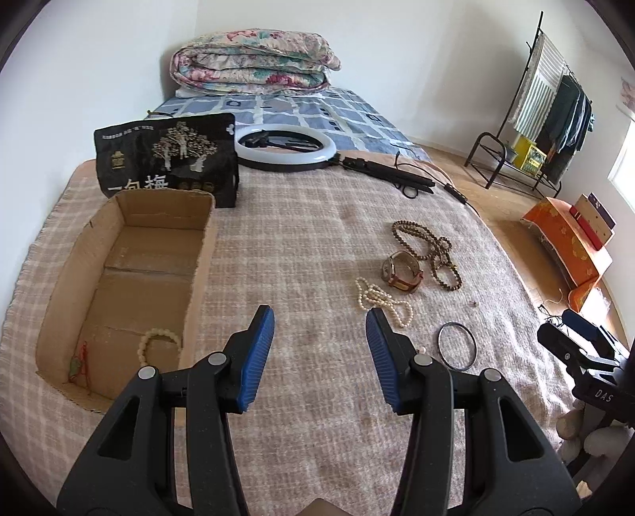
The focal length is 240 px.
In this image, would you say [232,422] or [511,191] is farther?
[511,191]

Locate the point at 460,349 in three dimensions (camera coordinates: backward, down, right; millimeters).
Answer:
(-258, 128, 184)

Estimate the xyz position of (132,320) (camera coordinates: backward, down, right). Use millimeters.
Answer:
(-202, 77, -203)

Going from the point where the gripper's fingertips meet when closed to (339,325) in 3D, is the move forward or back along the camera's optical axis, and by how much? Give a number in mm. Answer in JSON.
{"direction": "forward", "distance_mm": 128}

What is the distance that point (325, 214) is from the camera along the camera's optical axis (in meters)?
0.384

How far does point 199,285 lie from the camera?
0.718ft

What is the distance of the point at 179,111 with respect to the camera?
0.688m

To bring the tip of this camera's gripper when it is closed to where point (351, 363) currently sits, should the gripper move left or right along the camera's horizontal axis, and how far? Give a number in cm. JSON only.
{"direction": "right", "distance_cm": 3.5}

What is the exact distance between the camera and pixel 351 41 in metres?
1.101

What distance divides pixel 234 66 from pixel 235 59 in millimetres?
32

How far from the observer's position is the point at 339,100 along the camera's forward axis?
3.484 ft

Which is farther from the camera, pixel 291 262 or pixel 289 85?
pixel 289 85

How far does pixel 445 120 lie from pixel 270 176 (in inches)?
73.75

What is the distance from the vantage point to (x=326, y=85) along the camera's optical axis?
0.940 m

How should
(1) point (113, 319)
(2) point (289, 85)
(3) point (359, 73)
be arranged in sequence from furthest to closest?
1. (3) point (359, 73)
2. (2) point (289, 85)
3. (1) point (113, 319)

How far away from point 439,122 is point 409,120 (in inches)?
11.26

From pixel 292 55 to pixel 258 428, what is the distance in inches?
44.83

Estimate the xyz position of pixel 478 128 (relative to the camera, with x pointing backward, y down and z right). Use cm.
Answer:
(-165.2, -109.2, 143.3)

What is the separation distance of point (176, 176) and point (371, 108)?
42.75 inches

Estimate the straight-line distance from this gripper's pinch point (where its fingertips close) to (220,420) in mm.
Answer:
85

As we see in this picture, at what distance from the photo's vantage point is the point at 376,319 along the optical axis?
10.6 cm

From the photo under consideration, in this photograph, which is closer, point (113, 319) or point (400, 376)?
point (400, 376)

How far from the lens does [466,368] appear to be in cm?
23.9

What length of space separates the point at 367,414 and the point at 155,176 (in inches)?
15.77

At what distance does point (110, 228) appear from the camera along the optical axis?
245 mm

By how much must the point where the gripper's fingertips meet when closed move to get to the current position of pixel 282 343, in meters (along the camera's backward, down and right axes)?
(-0.104, 0.060, -0.036)

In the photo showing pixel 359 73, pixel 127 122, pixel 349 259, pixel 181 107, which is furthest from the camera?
pixel 359 73
